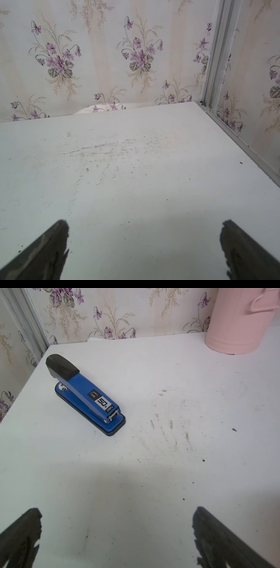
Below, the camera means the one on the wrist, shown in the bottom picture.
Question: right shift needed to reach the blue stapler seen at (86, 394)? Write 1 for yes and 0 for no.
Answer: 0

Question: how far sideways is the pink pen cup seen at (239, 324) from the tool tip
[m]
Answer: right by 0.192 m

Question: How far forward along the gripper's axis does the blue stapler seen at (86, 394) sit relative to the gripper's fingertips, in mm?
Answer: 145 mm

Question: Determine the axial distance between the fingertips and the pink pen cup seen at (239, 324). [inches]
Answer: 8.8 in

